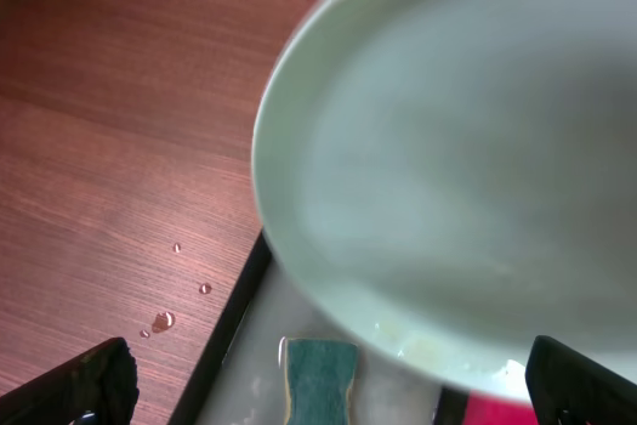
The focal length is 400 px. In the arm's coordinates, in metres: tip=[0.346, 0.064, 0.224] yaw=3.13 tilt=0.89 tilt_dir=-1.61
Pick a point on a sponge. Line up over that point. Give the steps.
Sponge: at (322, 360)
Going straight down, the gripper lands at: (319, 387)
Error right in the picture: about 0.001 m
Error up in the picture: about 0.018 m
Picture right, in the arm's axes = (cos(yaw), sin(yaw)) = (cos(3.13), sin(3.13)) = (-1.000, 0.012)
Picture up, in the arm's axes = (-sin(yaw), cos(yaw)) = (-0.012, -1.000)
Move = error right * picture right + error up * picture up = 0.001 * (-1.000, 0.012) + 0.018 * (-0.012, -1.000) = (-0.001, -0.018) m
New position = tip + move = (0.346, 0.064) + (-0.001, -0.018) = (0.345, 0.046) m
Length of the move = sqrt((-0.001)^2 + (-0.018)^2) = 0.018 m
Lined up to begin with (within 0.02 m)? 0.018 < 0.02, so yes
